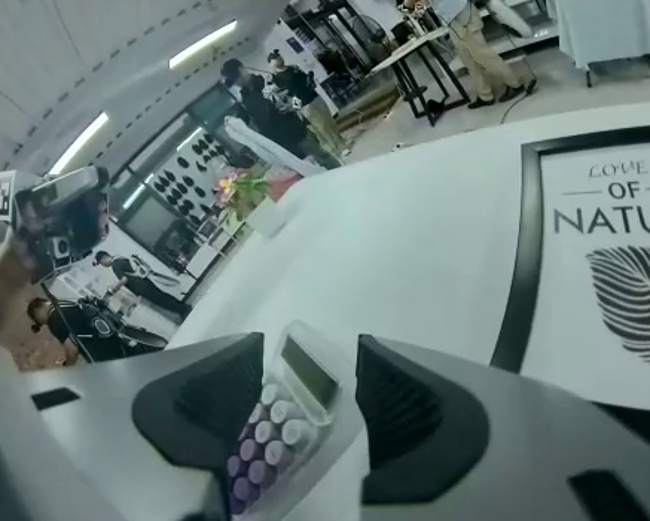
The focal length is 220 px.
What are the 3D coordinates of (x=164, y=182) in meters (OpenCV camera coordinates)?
(-2.956, -1.345, 3.373)

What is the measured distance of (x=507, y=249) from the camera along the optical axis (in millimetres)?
134

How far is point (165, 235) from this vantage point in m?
3.542

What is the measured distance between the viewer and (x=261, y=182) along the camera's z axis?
40.2cm

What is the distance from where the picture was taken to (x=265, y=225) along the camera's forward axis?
0.431 meters

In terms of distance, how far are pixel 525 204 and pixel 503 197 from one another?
0.070 ft

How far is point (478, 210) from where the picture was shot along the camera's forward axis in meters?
0.167

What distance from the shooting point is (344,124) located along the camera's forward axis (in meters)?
3.848

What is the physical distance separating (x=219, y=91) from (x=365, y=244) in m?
5.118

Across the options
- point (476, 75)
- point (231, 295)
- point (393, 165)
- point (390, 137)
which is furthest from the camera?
point (390, 137)

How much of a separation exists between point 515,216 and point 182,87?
498.0 centimetres

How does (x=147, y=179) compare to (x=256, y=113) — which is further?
(x=147, y=179)

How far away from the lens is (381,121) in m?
2.859

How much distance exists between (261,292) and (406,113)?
307.0cm

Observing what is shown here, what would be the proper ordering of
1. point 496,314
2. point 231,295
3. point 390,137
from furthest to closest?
point 390,137 > point 231,295 > point 496,314

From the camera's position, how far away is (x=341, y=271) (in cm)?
24.4

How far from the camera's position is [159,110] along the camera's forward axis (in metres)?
2.846

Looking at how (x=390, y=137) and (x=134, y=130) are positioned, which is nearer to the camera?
(x=390, y=137)

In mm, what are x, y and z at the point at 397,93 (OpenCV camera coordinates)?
(1263, -2756, 3015)

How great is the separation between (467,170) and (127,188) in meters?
4.779

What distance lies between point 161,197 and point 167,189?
0.578 feet

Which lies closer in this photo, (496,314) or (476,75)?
(496,314)

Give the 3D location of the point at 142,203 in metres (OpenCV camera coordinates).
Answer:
(-3.301, -0.924, 3.236)
